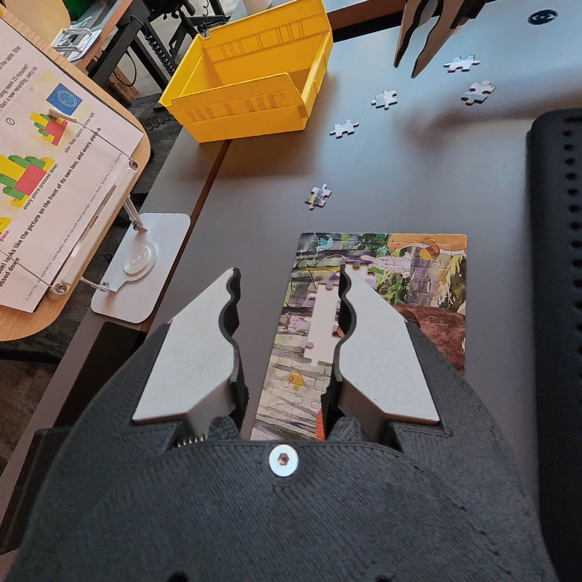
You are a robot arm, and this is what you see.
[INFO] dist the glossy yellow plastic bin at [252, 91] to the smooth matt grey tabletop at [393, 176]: 0.278 m
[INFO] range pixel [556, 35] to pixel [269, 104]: 0.439 m
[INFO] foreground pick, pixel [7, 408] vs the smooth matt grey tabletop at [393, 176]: the smooth matt grey tabletop at [393, 176]
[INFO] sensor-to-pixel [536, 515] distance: 0.200 m
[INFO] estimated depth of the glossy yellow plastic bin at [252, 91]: 0.411 m
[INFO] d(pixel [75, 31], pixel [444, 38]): 1.941 m
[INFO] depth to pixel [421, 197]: 0.337 m
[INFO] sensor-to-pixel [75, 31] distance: 1.283 m
